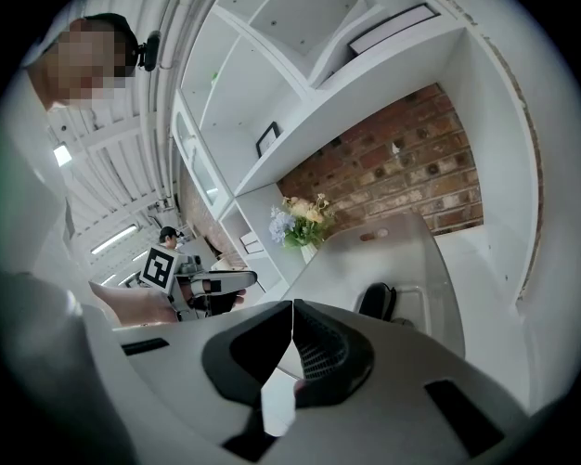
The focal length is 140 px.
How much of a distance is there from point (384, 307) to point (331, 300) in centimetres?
15.2

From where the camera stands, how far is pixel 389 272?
0.365 metres

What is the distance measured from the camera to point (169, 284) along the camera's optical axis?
0.166 metres

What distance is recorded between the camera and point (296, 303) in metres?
0.099

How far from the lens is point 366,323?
66mm

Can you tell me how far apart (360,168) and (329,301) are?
45.3 cm

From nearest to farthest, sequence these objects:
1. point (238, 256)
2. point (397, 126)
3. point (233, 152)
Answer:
point (397, 126) → point (233, 152) → point (238, 256)

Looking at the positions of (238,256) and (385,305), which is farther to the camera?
(238,256)

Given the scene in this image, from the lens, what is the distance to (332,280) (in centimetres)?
36.9

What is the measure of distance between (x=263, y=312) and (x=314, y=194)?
607 millimetres

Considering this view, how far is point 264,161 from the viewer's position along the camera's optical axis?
1.059 ft

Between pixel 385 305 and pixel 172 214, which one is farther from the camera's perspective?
pixel 172 214

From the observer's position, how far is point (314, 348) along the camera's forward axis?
0.077 m

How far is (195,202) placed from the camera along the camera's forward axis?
1927mm

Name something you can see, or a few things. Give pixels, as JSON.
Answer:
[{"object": "box", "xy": [432, 270]}]

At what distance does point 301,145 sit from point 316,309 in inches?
14.81

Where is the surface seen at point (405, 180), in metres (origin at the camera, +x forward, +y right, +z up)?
(0.374, 0.381, 0.174)

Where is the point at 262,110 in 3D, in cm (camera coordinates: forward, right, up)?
(48.7, -12.3, 52.2)
